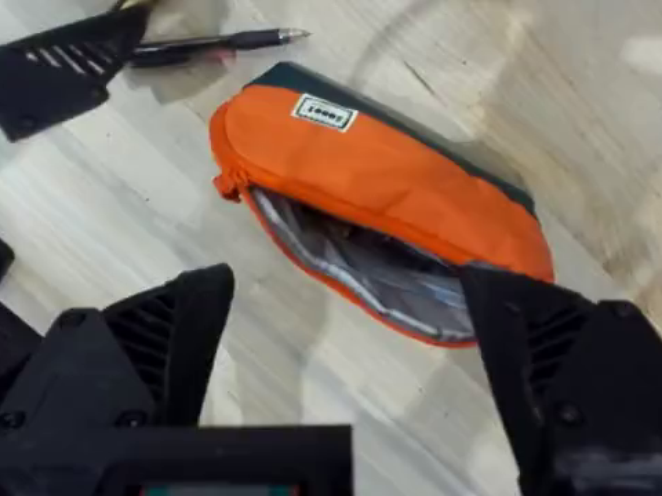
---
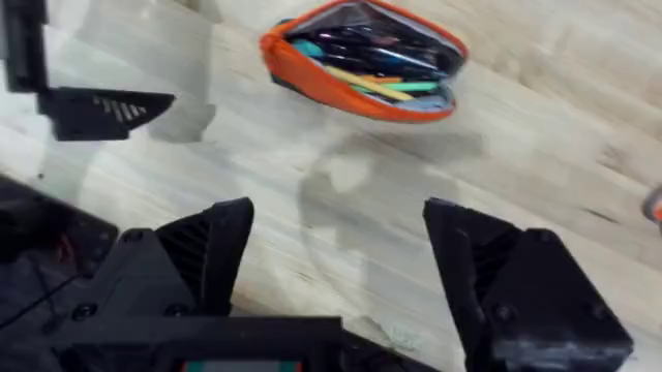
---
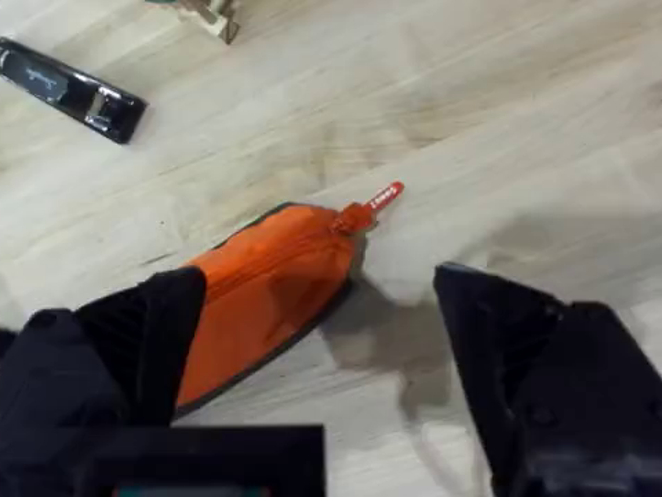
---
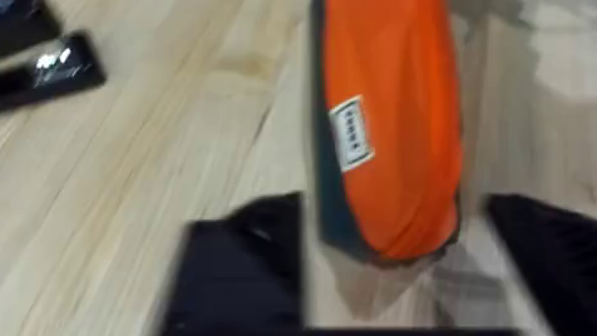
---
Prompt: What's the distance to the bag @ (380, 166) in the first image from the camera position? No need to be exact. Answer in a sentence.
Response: The distance from the camera to the bag @ (380, 166) in the first image is 29 centimetres.

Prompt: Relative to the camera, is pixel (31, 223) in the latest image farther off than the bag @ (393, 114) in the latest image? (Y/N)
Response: Y.

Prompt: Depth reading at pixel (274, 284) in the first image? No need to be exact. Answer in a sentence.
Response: The depth at pixel (274, 284) in the first image is 43 centimetres.

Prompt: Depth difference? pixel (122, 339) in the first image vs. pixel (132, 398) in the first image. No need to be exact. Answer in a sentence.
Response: Relative to the camera, pixel (122, 339) in the first image is deeper than pixel (132, 398) in the first image by 2 centimetres.

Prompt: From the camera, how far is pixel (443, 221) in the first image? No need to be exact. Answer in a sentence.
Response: As far as I can tell, pixel (443, 221) in the first image is 29 centimetres from the camera.

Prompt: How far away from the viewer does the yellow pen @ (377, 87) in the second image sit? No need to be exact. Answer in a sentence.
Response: The distance between the lens and the yellow pen @ (377, 87) in the second image is 43 centimetres.

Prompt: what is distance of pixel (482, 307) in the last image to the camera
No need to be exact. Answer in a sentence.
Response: The depth of pixel (482, 307) in the last image is 25 centimetres.

